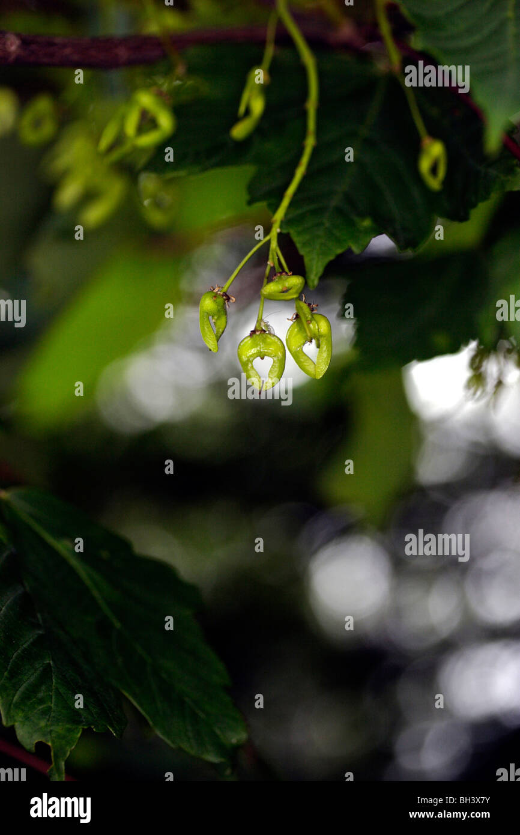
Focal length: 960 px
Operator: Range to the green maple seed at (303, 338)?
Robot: 25.5 cm
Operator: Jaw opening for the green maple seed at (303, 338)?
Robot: 1.2 cm
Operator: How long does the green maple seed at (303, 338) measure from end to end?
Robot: 2.0 cm
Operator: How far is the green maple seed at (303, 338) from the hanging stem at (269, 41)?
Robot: 11.2 cm
